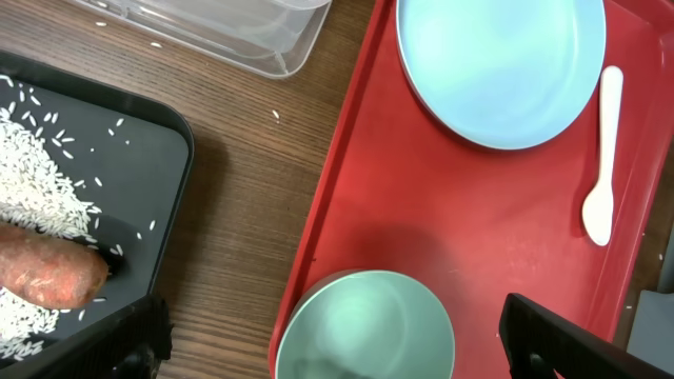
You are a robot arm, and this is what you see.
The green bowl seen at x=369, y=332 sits 7.2in from the gripper's fingertips.
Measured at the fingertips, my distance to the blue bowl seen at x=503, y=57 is 10.7in.
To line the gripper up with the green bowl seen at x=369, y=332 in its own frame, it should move 1.0in right and 5.5in down.
